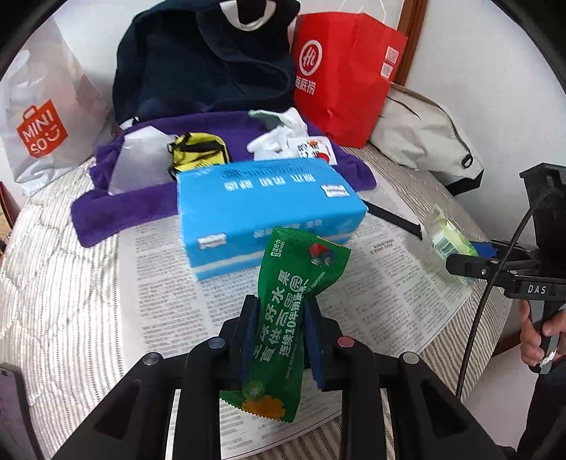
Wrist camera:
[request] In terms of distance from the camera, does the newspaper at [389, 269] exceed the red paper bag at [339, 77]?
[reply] No
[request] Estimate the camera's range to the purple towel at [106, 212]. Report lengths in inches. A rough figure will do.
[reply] 7 in
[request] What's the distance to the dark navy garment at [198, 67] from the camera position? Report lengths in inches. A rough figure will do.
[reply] 12 in
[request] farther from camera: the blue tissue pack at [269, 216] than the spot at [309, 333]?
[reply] Yes
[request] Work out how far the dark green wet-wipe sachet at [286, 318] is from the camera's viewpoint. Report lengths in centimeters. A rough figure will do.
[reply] 11 cm
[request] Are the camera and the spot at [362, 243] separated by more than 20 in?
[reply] No
